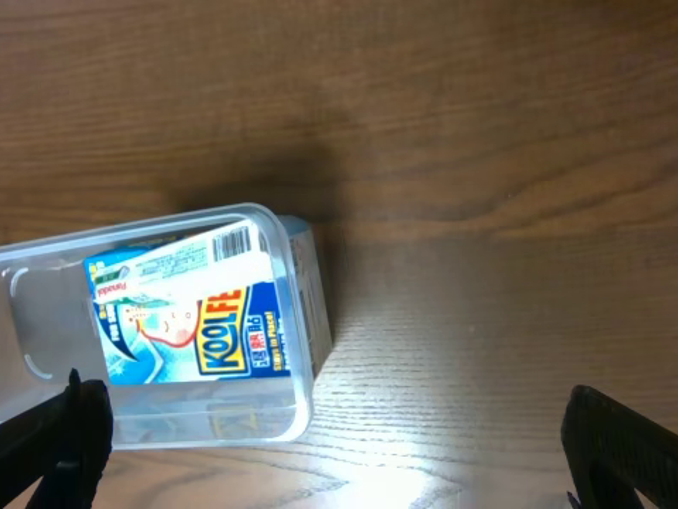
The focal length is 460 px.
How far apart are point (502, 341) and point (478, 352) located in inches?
0.71

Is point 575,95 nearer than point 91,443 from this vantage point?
No

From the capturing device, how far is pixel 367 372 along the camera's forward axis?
0.338 meters

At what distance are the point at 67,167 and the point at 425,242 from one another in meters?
0.296

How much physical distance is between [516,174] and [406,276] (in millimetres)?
99

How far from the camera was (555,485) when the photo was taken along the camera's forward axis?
31.8cm

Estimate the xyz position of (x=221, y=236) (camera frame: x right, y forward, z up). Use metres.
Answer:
(-0.066, 0.258, 0.010)

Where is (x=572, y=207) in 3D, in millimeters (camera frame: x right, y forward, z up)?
(149, 292, 30)

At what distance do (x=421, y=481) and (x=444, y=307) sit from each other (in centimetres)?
13.4

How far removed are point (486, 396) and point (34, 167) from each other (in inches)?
15.85

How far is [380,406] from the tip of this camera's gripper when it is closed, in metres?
0.258

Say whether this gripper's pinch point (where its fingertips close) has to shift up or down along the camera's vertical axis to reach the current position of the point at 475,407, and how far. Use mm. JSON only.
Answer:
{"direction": "down", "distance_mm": 74}

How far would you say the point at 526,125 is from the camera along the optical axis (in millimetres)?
291

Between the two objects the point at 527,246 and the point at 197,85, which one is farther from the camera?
the point at 197,85

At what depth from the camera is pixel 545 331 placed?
1.003ft

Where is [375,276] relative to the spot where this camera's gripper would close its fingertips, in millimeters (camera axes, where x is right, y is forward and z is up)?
(26, 232, 19)

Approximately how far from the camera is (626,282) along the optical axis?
0.290m

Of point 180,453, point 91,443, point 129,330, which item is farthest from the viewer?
point 180,453

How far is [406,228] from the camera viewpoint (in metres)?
0.317

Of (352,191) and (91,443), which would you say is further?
(352,191)

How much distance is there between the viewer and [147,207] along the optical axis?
36.1cm

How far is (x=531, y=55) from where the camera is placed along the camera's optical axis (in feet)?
0.935

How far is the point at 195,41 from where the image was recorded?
333mm

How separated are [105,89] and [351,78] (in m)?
0.196

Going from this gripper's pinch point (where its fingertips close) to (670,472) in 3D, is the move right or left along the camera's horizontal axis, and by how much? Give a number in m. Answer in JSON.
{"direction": "right", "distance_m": 0.049}

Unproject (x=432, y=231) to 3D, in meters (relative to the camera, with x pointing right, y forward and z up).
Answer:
(0.064, 0.314, 0.016)

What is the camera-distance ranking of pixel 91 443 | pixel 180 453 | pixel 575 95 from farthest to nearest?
pixel 180 453 > pixel 575 95 > pixel 91 443
